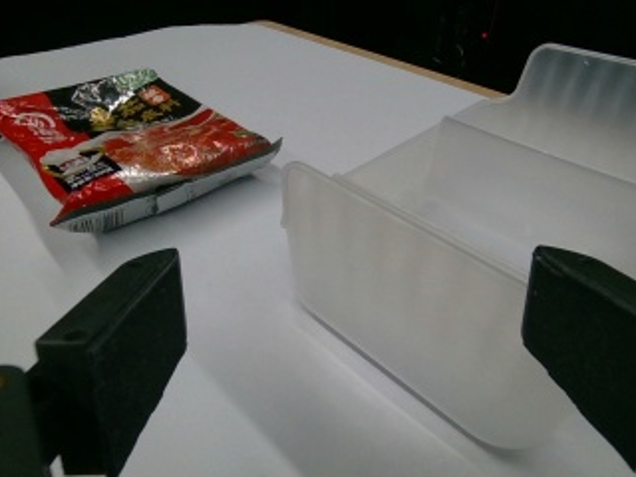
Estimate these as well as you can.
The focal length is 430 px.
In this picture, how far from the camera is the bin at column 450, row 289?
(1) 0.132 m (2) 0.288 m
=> (1)
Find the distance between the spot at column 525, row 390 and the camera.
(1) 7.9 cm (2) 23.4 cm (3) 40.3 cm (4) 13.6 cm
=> (4)
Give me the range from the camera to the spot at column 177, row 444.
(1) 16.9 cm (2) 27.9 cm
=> (1)
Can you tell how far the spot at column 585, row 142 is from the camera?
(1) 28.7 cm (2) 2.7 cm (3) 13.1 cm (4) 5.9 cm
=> (1)
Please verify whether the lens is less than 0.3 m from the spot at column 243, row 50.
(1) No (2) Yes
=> (1)
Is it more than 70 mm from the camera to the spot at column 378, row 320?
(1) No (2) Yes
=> (2)
